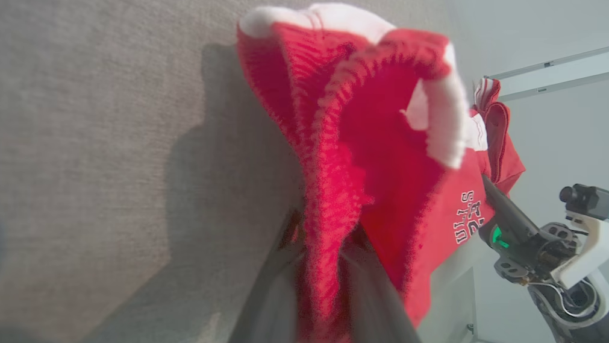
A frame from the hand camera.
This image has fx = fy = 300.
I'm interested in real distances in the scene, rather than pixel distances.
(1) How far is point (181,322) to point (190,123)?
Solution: 7.9 cm
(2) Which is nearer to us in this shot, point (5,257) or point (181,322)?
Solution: Point (5,257)
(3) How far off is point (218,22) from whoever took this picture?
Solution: 13.3 cm
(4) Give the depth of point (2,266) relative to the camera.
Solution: 7.9 cm
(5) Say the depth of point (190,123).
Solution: 12.1 cm
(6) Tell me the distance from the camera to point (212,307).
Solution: 12.8 cm
